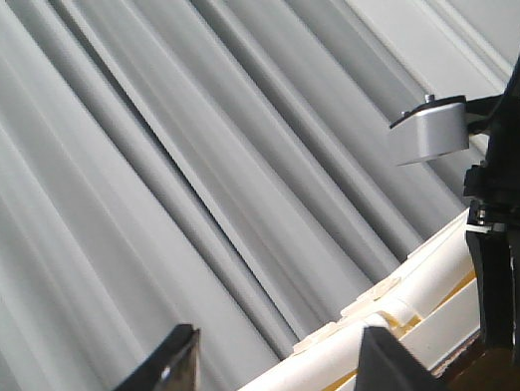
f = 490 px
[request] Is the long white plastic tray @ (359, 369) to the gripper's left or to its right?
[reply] right
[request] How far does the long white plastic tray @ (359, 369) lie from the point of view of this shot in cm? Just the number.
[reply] 11.1
